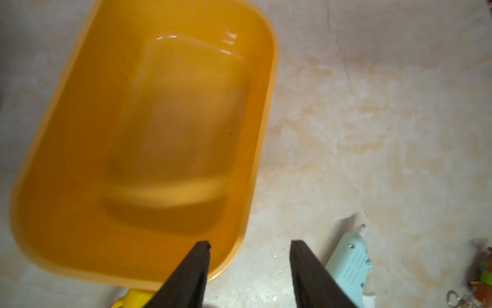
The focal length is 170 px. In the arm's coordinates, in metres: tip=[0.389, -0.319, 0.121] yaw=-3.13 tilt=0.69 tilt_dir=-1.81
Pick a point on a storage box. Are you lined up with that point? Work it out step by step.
Storage box: at (53, 213)
Going straight down, the gripper lands at: (237, 230)
Offset right in the picture ≈ -0.146 m
Offset up in the picture ≈ 0.014 m
Picture right, in the arm's axes = (cos(yaw), sin(yaw)) = (cos(-3.13), sin(-3.13)) = (-1.000, -0.012)
Picture up, in the arm's axes = (-sin(yaw), cos(yaw)) = (0.012, -1.000)
Move = offset right × picture right + offset up × picture up = -0.146 × (-1.000, -0.012) + 0.014 × (0.012, -1.000) = (0.146, -0.012) m
Goal = tip + move = (0.389, -0.319) + (0.146, -0.012) = (0.535, -0.331) m
Distance to move = √(0.146² + (-0.012)²) = 0.146 m
Lined up (within 0.02 m)? 0.146 ≥ 0.02, so no
